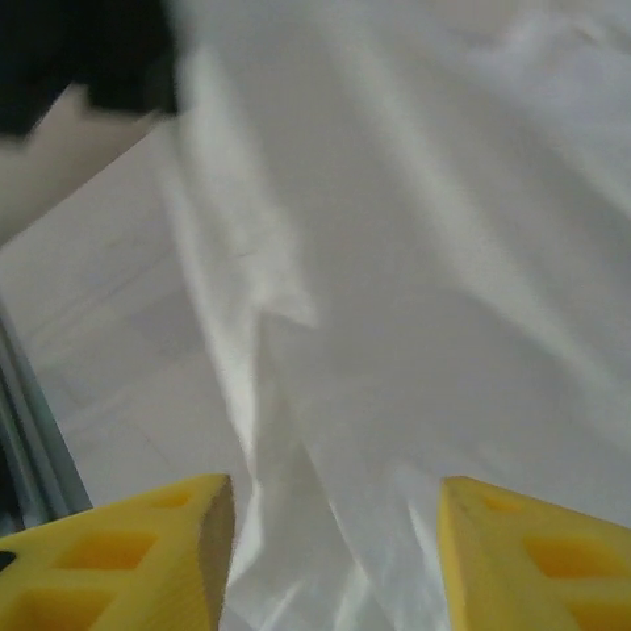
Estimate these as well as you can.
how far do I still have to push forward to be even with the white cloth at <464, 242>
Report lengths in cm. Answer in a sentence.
The approach-axis offset between the TCP and the white cloth at <464, 242> is 28.3 centimetres.
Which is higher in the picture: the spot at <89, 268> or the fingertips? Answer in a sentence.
In the picture, the spot at <89, 268> appears higher than the fingertips.
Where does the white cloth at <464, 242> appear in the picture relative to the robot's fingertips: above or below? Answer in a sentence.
In the picture, the white cloth at <464, 242> is above the robot's fingertips.
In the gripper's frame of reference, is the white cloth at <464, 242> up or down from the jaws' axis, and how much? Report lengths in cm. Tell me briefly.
Move the gripper 4.6 centimetres down.
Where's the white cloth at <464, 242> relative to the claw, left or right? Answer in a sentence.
Relative to the end effector, the white cloth at <464, 242> falls on the right.
